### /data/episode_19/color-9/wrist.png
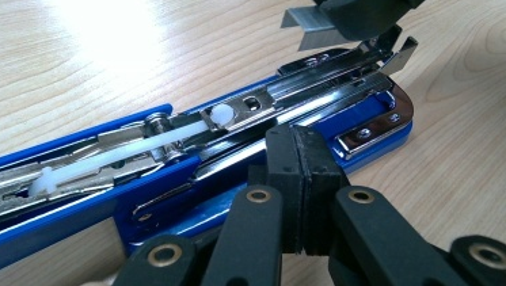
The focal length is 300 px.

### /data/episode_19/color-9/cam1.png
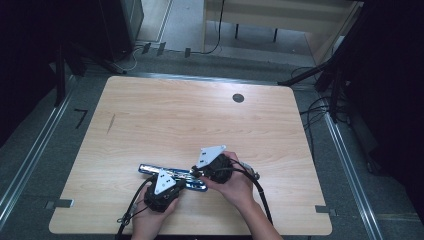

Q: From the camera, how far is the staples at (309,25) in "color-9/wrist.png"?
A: 0.092 m
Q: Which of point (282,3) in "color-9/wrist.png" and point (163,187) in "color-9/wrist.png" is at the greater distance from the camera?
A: point (282,3) in "color-9/wrist.png"
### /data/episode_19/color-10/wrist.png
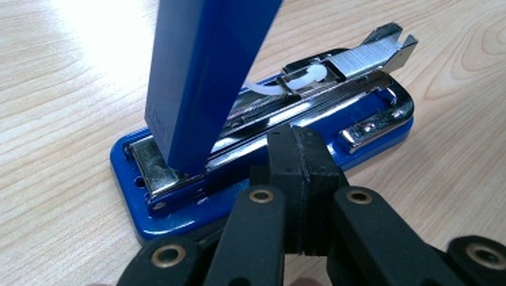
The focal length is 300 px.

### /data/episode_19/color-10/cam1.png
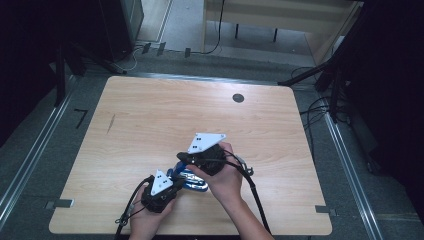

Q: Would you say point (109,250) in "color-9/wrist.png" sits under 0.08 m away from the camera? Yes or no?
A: no
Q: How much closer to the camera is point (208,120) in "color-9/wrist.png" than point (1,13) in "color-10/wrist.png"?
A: 0.079 m
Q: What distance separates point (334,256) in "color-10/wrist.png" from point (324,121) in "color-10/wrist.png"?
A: 0.063 m
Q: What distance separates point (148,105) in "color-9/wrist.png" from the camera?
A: 0.140 m
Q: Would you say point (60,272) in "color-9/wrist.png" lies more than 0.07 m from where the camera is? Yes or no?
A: yes
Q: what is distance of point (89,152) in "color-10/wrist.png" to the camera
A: 0.126 m
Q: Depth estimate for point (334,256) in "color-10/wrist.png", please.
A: 0.068 m
